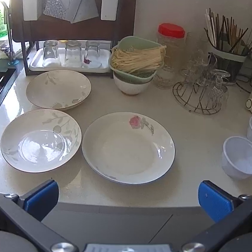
(1) Compute the depth of the rose-patterned plate at pixel (128, 148) in camera coordinates. (Unit: cm) Digits only.
Solution: 50.0
(2) Would the rose-patterned plate at pixel (128, 148) make it through a 9 centimetres-wide passage?
Solution: No
(3) I'd like the distance from the camera to the leaf-patterned plate at pixel (41, 140). (Unit: cm) Digits only.
Solution: 48.1
